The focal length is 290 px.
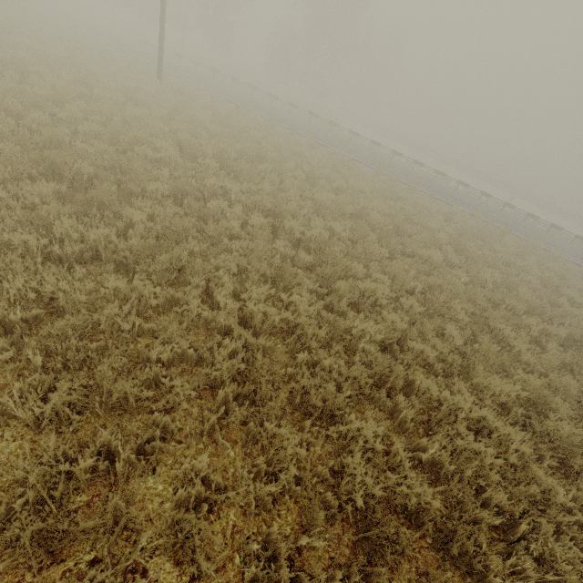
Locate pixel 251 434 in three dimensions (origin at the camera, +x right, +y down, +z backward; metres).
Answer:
(-0.46, 1.66, -3.38)

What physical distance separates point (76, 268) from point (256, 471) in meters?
3.77

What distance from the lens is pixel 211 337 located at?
4293 millimetres

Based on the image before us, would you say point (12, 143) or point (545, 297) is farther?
point (545, 297)

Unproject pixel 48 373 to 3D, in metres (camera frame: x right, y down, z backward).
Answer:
(-2.72, 0.91, -3.27)

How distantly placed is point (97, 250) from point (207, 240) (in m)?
2.10

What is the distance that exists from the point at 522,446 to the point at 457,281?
15.8 feet

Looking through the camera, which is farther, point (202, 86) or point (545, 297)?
point (202, 86)

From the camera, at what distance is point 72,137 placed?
7527mm

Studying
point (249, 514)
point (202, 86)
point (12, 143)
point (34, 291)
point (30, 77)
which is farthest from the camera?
point (202, 86)

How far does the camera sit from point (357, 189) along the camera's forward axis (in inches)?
529

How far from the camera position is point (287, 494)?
10.3ft

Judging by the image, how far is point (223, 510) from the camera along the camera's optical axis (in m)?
2.86

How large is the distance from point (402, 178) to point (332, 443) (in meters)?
19.5

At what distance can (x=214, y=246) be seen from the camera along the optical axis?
6.25 m

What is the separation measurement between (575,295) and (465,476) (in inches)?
436

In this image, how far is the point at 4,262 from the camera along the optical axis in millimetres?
3836

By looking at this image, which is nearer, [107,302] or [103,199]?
[107,302]

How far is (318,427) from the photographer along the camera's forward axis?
3883mm

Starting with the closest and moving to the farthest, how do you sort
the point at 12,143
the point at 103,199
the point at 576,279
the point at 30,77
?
1. the point at 103,199
2. the point at 12,143
3. the point at 30,77
4. the point at 576,279

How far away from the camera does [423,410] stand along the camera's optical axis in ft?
15.6

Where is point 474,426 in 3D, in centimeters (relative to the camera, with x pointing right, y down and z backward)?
(294, 218, -470)

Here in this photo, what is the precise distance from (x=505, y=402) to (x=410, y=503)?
3147mm
